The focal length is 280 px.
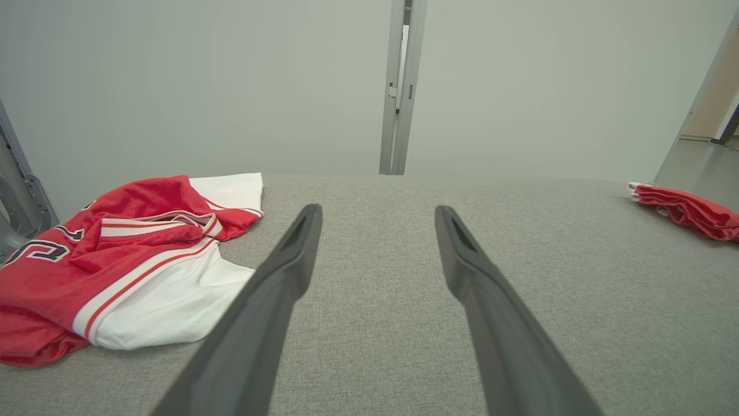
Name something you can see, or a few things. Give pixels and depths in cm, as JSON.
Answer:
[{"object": "table", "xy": [616, 262], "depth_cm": 33.6}]

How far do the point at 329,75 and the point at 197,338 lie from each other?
0.667 meters

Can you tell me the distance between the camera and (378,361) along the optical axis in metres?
0.218

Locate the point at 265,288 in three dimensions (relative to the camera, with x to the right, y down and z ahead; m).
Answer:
(-0.025, 0.022, 0.069)

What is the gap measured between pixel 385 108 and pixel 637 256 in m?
0.618

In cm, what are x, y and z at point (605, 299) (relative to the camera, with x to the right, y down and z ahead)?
(24.4, 10.4, 28.5)

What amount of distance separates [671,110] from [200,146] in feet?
4.764

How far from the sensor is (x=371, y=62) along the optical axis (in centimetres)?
72.5

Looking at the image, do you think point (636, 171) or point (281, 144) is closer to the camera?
point (281, 144)

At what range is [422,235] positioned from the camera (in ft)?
1.154

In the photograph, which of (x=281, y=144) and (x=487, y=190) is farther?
(x=281, y=144)

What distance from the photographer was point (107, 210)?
0.902ft

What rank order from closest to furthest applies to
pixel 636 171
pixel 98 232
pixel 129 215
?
pixel 98 232 < pixel 129 215 < pixel 636 171

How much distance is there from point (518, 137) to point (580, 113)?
200 millimetres

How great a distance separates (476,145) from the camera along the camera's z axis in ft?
2.802

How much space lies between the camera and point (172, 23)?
63.5cm

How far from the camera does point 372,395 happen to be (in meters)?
0.199

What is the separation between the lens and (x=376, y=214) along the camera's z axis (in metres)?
0.391
